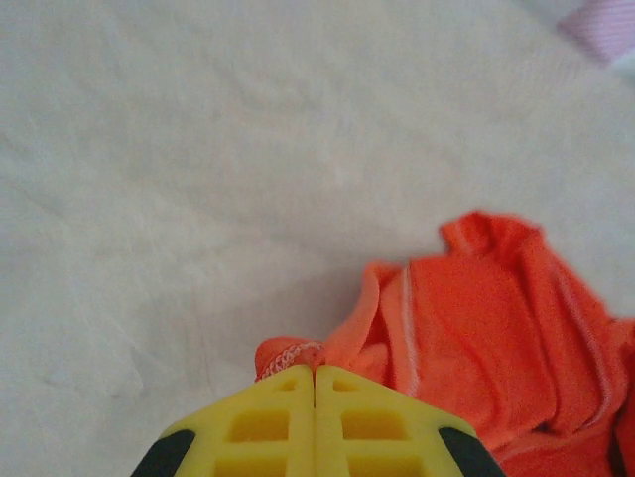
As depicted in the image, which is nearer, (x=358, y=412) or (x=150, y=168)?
(x=358, y=412)

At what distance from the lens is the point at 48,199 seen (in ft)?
0.80

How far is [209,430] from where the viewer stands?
0.206 feet

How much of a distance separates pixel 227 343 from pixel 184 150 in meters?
0.14

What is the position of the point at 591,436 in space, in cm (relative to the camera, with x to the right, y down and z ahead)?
(19.0, 13.4, 26.2)

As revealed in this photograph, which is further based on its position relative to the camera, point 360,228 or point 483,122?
point 483,122

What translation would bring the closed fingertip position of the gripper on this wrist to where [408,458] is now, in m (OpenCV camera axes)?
(0.014, -0.003, -0.035)

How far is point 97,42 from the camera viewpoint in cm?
26.8

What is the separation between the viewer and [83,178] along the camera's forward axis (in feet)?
0.82

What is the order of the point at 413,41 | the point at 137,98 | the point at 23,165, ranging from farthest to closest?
the point at 413,41 → the point at 137,98 → the point at 23,165

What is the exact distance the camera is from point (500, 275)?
316 mm

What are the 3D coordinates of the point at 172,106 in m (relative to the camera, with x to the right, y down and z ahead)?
(-0.100, -0.095, 0.278)

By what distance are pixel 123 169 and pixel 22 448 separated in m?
0.17

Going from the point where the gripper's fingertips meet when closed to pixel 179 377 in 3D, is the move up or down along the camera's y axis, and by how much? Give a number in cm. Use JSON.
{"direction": "down", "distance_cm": 5.3}

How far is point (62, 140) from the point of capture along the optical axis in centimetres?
25.0

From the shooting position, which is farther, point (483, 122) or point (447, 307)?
point (483, 122)

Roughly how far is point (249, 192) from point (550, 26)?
1.330 ft

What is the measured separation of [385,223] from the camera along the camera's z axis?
32.2 cm

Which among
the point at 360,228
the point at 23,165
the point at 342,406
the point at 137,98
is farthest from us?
the point at 360,228

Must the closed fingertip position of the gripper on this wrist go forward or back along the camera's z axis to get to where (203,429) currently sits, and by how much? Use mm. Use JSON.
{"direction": "back", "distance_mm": 30}

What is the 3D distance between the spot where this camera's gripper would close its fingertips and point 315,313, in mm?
197

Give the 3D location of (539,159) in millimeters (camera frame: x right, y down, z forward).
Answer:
(233, -82, 396)

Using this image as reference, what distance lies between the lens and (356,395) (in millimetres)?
74

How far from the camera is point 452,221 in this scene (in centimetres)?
34.6

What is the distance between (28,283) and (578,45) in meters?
0.58

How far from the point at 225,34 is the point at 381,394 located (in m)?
0.31

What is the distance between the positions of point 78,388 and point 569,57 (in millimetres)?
565
